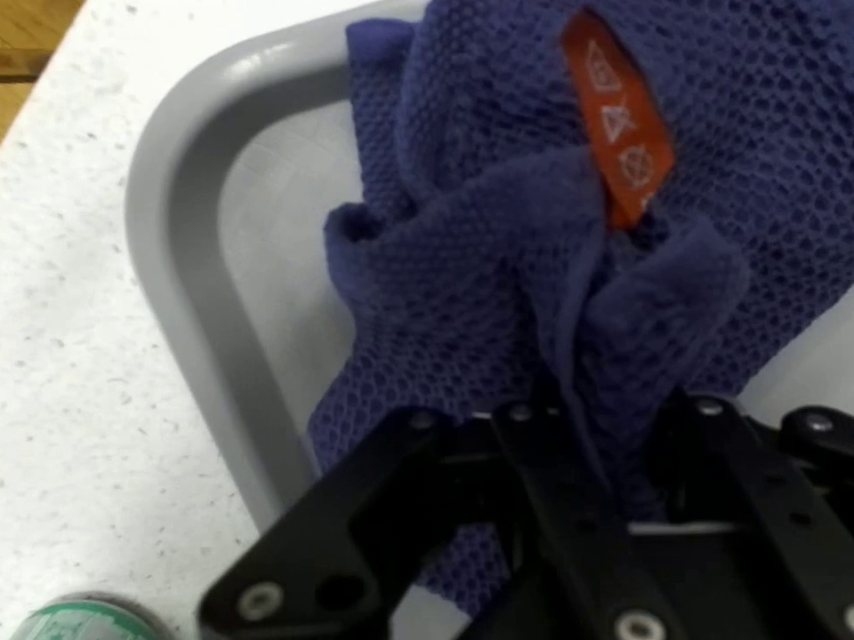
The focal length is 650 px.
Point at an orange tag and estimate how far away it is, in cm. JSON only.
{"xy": [632, 145], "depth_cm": 14.8}
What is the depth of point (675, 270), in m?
0.137
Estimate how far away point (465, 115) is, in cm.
14.9
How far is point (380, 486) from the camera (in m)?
0.104
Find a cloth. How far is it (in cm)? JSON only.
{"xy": [493, 285], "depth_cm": 14.4}
